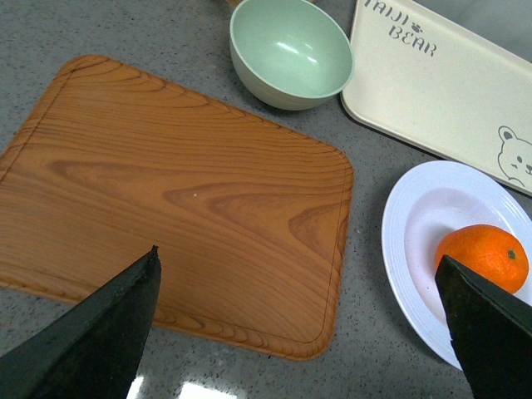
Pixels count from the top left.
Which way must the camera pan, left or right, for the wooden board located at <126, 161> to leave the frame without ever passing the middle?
Right
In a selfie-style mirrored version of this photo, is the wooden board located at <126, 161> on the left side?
No
